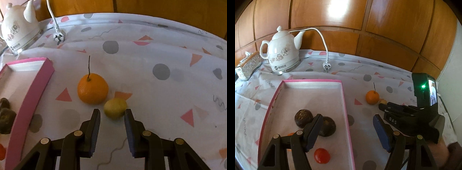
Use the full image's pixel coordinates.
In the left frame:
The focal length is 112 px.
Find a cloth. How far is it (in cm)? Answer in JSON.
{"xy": [168, 57], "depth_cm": 17.3}
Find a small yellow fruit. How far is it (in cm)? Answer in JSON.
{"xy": [115, 108], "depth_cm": 12.1}
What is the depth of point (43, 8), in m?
0.310
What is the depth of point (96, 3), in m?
0.276
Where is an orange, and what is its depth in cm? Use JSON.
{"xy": [92, 88], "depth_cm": 12.7}
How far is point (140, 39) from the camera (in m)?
0.226
